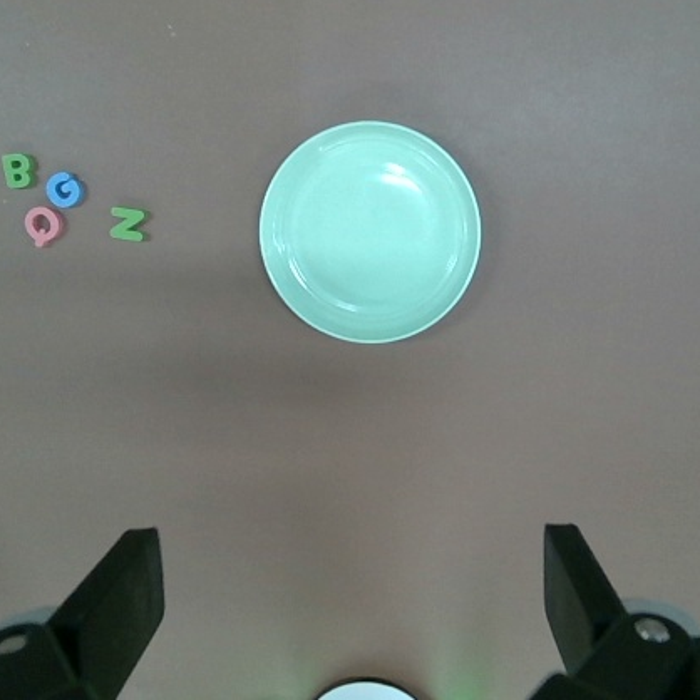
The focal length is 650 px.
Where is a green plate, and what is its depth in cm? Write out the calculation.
Position in the image: (370, 221)
Edge pixels: (370, 121), (370, 342)
Span in the image = 342 − 121 = 221 px
Real span ≈ 20.1 cm
Distance = focal length × real span / span in the image = 650 × 20.1 / 221 = 59.1 cm
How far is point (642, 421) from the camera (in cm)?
62.8
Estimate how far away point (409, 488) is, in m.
0.651
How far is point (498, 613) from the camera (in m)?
0.673
